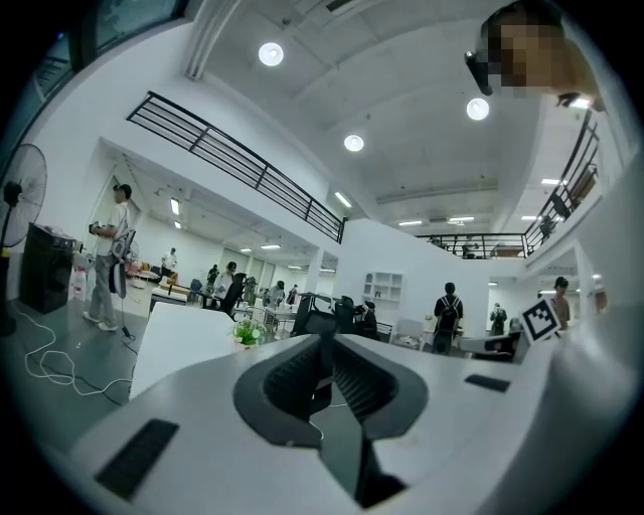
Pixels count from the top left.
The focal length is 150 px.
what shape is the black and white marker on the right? square, tilted like a diamond
what is distance between the point at (342, 117) and the plant at (247, 330)
I need it in m. No need to be exact. Use a full sentence. The distance separating the point at (342, 117) and the plant at (247, 330) is roughly 5.5 metres.
The point at (342, 117): less than 7 metres from camera? (yes/no) Yes
Where along the depth axis is the plant at (247, 330), counting from the camera (m)? No need to be exact. Use a full sentence. From the viewpoint of this photo, the plant at (247, 330) is 0.6 metres away.
Please tell me whether the point at (182, 261) or the point at (275, 300) is farther from the camera. Use a full sentence. Depth comparison of the point at (182, 261) and the point at (275, 300): the farther is the point at (182, 261).
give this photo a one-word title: workspace
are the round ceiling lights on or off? switched on
